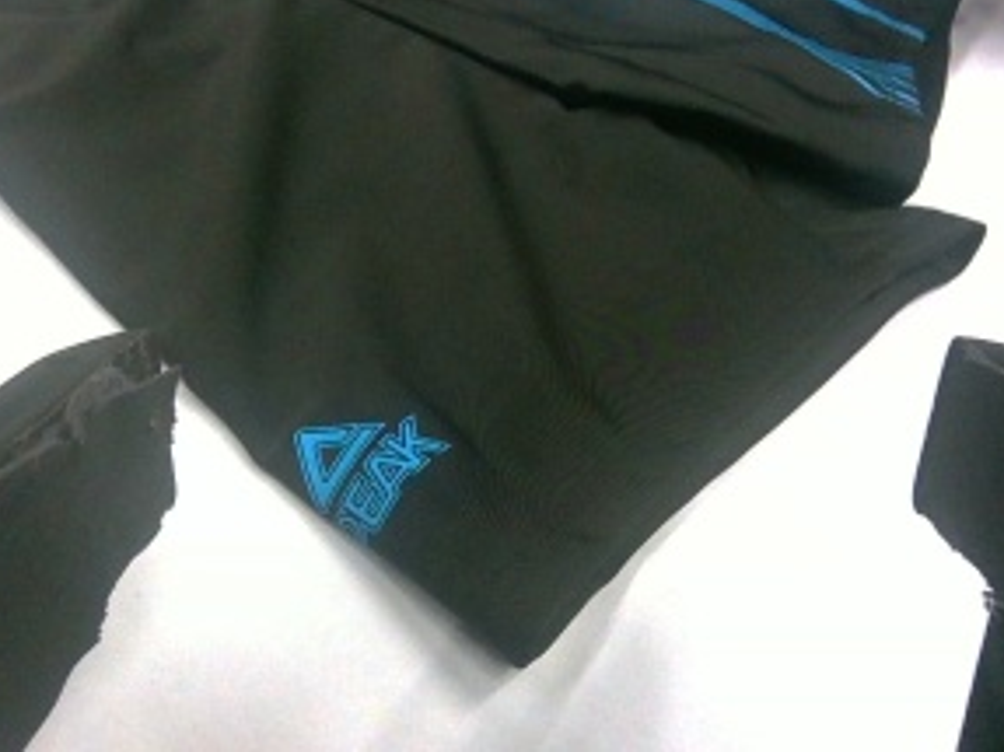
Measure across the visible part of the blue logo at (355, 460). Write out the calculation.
Actual size ≈ 2.2 cm
Opposite edges: (316, 509), (382, 428)
Size in the image = √((382 - 316)² + (509 - 428)²) = 104 px
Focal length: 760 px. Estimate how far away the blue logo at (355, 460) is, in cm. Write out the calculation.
Distance from the camera = focal length · actual size / size in the image = 760 · 2.2 / 104 = 16.1 cm
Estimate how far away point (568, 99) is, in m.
0.265
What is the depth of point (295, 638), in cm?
14.6
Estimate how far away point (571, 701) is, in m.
0.145
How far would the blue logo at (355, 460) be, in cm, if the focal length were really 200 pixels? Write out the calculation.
Distance from the camera = focal length · actual size / size in the image = 200 · 2.2 / 104 = 4.2 cm
